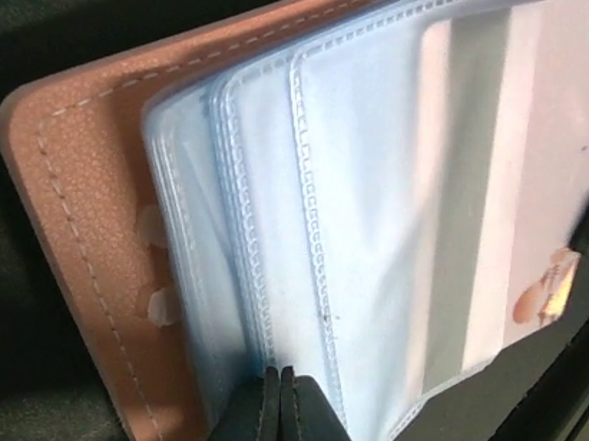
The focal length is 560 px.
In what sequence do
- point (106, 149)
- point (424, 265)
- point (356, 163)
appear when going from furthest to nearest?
point (424, 265)
point (356, 163)
point (106, 149)

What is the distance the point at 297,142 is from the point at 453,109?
0.036m

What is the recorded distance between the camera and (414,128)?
0.303ft

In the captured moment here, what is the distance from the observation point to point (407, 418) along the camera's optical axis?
12.8 centimetres

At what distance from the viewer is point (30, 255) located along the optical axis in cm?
6.9

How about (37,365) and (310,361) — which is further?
(310,361)

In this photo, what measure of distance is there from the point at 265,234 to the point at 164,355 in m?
0.022

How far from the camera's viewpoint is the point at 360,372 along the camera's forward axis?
10.6cm

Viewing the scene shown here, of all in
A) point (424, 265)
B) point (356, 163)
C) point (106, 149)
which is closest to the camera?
point (106, 149)

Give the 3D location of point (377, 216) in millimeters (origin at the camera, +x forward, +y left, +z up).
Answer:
(94, -14, 1)

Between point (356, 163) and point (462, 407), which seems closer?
point (356, 163)

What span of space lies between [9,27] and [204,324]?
44mm

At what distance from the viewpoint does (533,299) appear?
137 mm

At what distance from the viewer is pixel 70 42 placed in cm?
6.7

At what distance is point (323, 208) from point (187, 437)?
0.041m

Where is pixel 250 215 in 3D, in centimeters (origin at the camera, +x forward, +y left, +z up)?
(7.4, 0.6, 0.1)

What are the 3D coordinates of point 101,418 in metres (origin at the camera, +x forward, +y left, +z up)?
(0.080, 0.028, -0.029)

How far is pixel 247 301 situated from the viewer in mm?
80

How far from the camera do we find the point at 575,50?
0.342 feet

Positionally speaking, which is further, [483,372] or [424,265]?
[483,372]

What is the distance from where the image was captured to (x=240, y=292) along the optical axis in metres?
0.079

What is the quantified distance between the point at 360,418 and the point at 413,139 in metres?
0.056

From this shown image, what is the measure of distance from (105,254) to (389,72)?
0.048 metres
